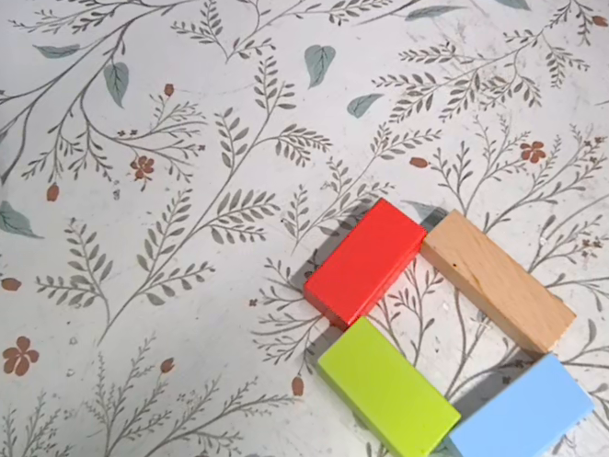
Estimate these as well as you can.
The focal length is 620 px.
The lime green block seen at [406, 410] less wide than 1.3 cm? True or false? false
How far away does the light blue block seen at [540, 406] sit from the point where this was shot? around 26.6 cm
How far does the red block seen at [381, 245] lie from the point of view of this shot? around 29.9 cm
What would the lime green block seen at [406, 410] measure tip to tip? around 5.9 cm
